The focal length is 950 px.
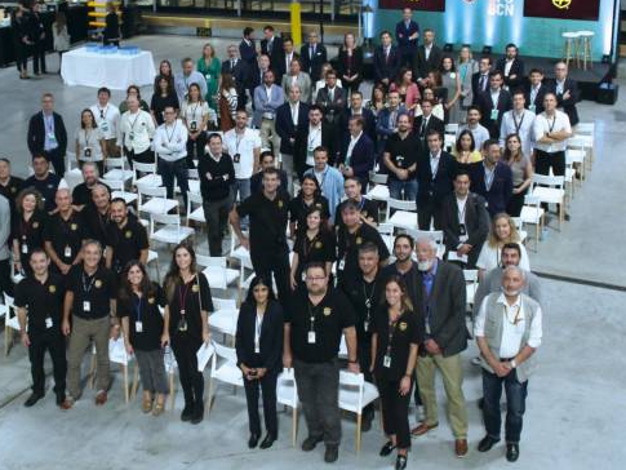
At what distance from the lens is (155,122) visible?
35.5 feet

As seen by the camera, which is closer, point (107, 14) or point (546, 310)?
point (546, 310)

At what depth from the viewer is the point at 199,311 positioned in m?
6.31

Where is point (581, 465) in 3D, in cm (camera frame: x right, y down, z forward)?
(170, 146, 617)

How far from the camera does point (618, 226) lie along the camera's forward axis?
10.3 metres

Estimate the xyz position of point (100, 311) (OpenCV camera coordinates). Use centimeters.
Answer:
(-150, 54, 659)

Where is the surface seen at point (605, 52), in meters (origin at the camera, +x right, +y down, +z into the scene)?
(4.94, -3.09, 16.72)

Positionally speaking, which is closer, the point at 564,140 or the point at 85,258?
the point at 85,258

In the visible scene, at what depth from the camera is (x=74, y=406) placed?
6874 mm

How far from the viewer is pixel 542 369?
7.35m

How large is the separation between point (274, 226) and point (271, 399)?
6.20ft

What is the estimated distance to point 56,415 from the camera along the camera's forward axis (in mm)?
6761

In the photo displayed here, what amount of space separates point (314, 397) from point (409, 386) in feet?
2.05

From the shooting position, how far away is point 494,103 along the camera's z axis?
10936 mm

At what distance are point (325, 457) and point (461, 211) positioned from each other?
8.26ft

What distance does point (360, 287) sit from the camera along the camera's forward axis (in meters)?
6.62

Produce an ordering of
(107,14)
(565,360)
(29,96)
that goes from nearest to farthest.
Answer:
1. (565,360)
2. (29,96)
3. (107,14)

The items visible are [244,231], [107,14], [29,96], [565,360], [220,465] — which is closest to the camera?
[220,465]

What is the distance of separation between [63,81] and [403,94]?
8947 mm

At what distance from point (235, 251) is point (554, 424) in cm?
307

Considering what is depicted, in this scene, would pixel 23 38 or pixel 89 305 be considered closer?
pixel 89 305

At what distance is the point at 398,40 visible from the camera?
47.1 feet

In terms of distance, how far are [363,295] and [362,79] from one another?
7.74 metres
